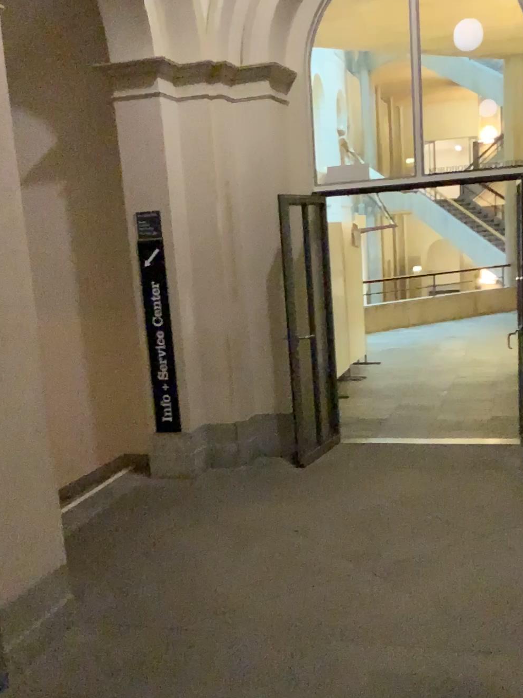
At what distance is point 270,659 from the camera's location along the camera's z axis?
3639 millimetres

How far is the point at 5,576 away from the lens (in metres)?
3.67

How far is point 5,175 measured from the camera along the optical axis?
3.69 meters

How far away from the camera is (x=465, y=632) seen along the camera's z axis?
3.74 meters

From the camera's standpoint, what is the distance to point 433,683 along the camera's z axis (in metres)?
3.33

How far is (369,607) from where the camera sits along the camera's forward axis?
4071mm

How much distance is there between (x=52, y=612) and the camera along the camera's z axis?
4.11m

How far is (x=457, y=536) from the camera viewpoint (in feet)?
16.0

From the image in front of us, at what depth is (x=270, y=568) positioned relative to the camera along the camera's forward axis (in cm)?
463
